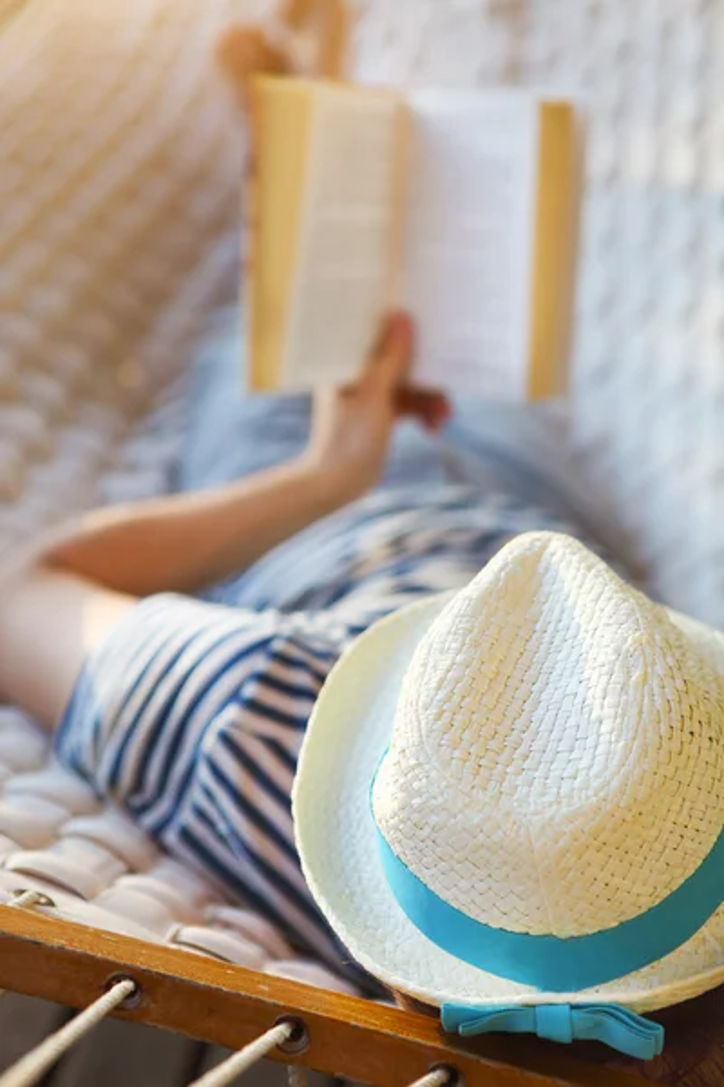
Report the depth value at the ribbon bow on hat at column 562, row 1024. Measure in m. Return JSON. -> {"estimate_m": 0.84}
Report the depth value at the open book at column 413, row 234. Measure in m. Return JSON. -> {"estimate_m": 1.35}
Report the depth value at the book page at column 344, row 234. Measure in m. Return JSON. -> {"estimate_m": 1.33}
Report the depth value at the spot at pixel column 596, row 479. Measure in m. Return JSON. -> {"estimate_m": 1.43}
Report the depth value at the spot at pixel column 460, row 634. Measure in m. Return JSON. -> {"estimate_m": 0.89}
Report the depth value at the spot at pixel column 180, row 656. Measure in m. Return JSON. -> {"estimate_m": 1.10}
